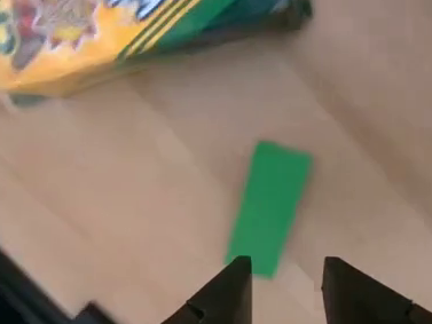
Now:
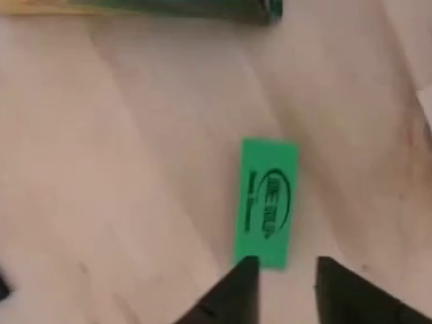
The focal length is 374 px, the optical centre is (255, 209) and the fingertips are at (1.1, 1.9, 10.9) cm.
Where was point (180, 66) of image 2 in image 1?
[224, 92]
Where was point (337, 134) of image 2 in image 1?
[400, 114]
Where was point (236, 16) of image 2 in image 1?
[267, 28]
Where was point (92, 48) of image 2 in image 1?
[141, 101]
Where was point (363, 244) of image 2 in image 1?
out of view
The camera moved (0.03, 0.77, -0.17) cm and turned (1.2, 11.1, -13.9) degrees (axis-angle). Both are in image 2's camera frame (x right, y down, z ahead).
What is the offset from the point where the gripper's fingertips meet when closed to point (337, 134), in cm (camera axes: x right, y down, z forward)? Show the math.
Same point in image 1: (400, 114)
Lens distortion: small
Without the rotation = (400, 114) rotated by (-1.2, -11.1, 13.9) degrees = (338, 154)
Disparity in y = 154 − 134 = 20 px
Pixels from centre = 154 − 209 = -55 px
Depth = (focal length × move down − pixels from centre × move ahead) ÷ disparity = (374 × 0.77 − (-55) × (-0.17)) ÷ 20 = (287.98 − 9.35) ÷ 20 = 278.63 ÷ 20 = 13.9 cm
Right of the camera = (x − centre x) × depth ÷ focal length = (337 − 255) × 13.9 ÷ 374 = 3.0 cm
Down from the camera = (y − centre y) × depth ÷ focal length = (134 − 209) × 13.9 ÷ 374 = -2.8 cm
Offset = (right, down, depth) − fingertips = (3.0, -2.8, 13.9) − (1.1, 1.9, 10.9) = (1.9, -4.7, 3.0) cm
Is that point where the fingertips would close? no
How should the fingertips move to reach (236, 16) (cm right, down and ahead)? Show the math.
Same point in image 1: (267, 28)
Lens distortion: small
Without the rotation = (267, 28) rotated by (-1.2, -11.1, 13.9) degrees = (237, 37)
Disparity in y = 37 − 16 = 21 px
Pixels from centre = 37 − 209 = -172 px
Depth = (focal length × move down − pixels from centre × move ahead) ÷ disparity = (374 × 0.77 − (-172) × (-0.17)) ÷ 21 = (287.98 − 29.24) ÷ 21 = 258.74 ÷ 21 = 12.3 cm
Right of the camera = (x − centre x) × depth ÷ focal length = (236 − 255) × 12.3 ÷ 374 = -0.6 cm
Down from the camera = (y − centre y) × depth ÷ focal length = (16 − 209) × 12.3 ÷ 374 = -6.3 cm
Offset = (right, down, depth) − fingertips = (-0.6, -6.3, 12.3) − (1.1, 1.9, 10.9) = (-1.7, -8.2, 1.4) cm
Is that point where the fingertips would close? no
